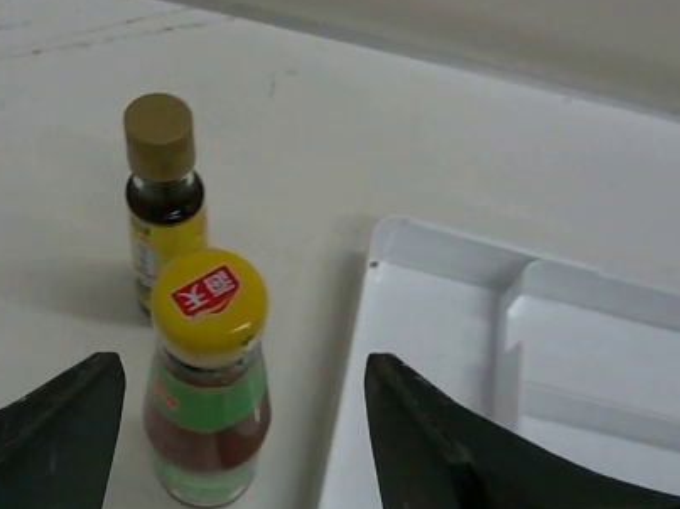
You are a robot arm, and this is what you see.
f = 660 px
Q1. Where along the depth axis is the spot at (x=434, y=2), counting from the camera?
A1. 53.3 cm

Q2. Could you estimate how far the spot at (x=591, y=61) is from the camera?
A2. 55.5 cm

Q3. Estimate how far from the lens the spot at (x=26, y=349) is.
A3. 34.9 cm

